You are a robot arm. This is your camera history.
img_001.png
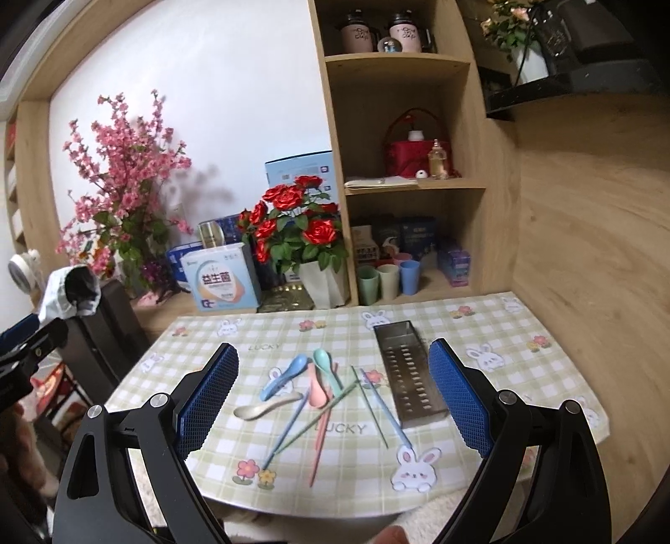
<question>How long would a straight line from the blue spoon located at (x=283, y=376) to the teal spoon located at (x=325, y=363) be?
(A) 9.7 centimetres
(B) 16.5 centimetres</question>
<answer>(A) 9.7 centimetres</answer>
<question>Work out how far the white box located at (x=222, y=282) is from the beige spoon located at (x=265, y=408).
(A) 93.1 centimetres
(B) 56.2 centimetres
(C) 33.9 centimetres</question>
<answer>(B) 56.2 centimetres</answer>
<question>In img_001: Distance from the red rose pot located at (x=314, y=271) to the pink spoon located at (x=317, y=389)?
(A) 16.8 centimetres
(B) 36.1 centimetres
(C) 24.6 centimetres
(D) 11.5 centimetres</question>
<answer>(B) 36.1 centimetres</answer>
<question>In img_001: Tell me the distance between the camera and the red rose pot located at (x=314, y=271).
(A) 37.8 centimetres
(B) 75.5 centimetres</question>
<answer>(B) 75.5 centimetres</answer>
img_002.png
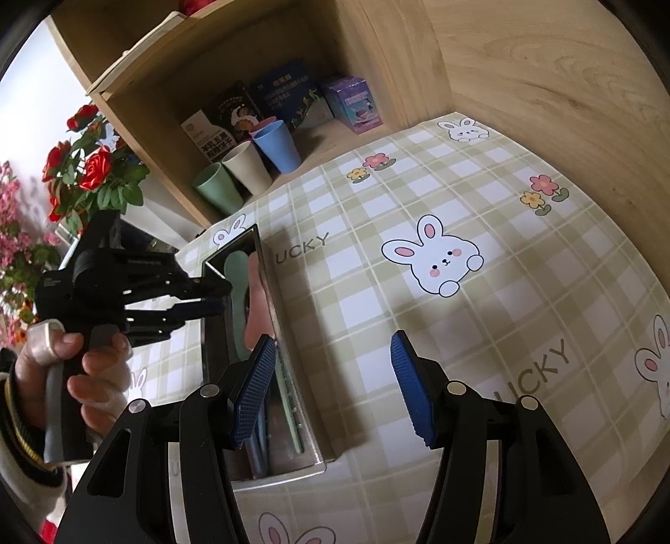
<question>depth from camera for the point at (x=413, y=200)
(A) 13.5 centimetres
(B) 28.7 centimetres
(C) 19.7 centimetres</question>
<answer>(B) 28.7 centimetres</answer>
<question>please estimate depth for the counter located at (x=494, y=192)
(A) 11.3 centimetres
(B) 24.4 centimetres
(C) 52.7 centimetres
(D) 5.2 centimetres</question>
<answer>(B) 24.4 centimetres</answer>
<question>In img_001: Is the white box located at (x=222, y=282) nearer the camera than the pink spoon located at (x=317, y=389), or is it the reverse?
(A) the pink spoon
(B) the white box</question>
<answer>(A) the pink spoon</answer>
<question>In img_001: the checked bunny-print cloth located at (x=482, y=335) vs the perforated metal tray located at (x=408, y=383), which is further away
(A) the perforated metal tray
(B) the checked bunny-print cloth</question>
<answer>(B) the checked bunny-print cloth</answer>
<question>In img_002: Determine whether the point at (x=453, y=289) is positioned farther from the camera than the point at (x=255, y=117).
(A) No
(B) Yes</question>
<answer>(A) No</answer>
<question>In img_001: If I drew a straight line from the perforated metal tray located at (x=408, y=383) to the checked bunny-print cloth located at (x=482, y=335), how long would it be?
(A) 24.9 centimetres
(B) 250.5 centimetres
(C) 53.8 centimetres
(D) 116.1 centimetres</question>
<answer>(A) 24.9 centimetres</answer>
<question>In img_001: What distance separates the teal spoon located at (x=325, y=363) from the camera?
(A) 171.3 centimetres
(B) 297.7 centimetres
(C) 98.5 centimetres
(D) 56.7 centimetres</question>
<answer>(D) 56.7 centimetres</answer>
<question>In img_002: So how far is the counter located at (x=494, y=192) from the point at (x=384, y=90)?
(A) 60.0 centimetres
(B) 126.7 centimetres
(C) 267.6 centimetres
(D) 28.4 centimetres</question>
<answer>(D) 28.4 centimetres</answer>
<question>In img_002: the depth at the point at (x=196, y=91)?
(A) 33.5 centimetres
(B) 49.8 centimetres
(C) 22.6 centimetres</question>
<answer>(B) 49.8 centimetres</answer>
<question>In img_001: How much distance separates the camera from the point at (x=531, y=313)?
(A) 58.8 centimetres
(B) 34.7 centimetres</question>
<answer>(A) 58.8 centimetres</answer>
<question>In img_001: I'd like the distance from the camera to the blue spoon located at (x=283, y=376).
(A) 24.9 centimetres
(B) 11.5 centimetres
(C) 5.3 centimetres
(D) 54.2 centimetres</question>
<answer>(D) 54.2 centimetres</answer>
